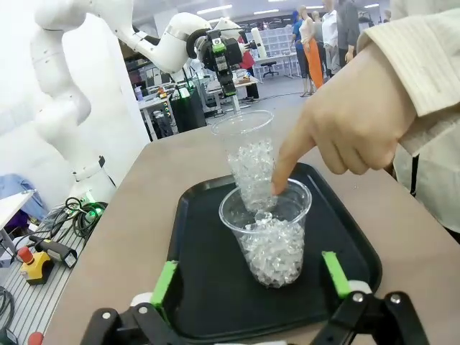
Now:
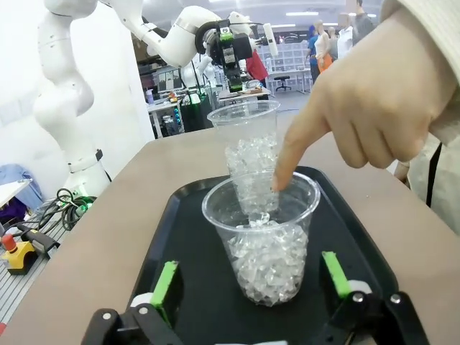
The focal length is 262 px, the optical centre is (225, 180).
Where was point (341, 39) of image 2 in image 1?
[325, 23]
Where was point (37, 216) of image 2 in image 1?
[45, 225]
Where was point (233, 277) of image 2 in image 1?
[246, 267]
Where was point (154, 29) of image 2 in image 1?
[145, 38]
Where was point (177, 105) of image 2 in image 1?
[166, 100]
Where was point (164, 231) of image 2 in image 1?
[179, 231]
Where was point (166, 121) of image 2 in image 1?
[157, 116]
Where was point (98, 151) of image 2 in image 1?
[101, 158]
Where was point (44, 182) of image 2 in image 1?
[43, 189]
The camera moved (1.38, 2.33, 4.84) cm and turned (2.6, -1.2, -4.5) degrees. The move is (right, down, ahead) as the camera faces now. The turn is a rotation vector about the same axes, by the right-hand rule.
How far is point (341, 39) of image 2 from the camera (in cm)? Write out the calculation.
Same point in image 1: (325, 23)
Lens distortion: too large to triangulate
Depth by eye: about 285.2 cm
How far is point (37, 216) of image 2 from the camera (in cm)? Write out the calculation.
Same point in image 1: (45, 225)
Lens distortion: too large to triangulate
Depth by eye: about 75.4 cm
